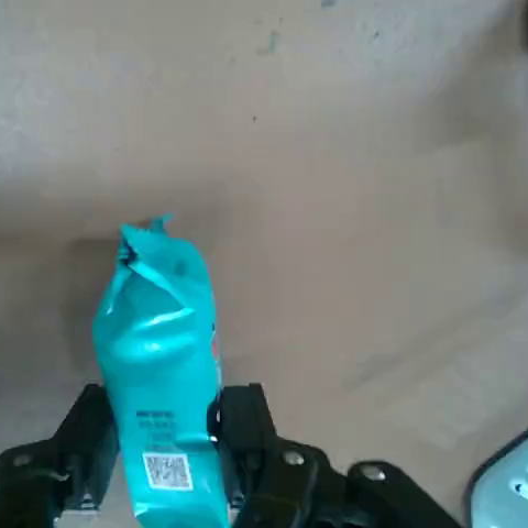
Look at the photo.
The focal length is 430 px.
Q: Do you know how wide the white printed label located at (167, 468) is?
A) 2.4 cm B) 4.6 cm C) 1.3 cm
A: C
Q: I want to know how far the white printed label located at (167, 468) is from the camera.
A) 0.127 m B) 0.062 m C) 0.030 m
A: A
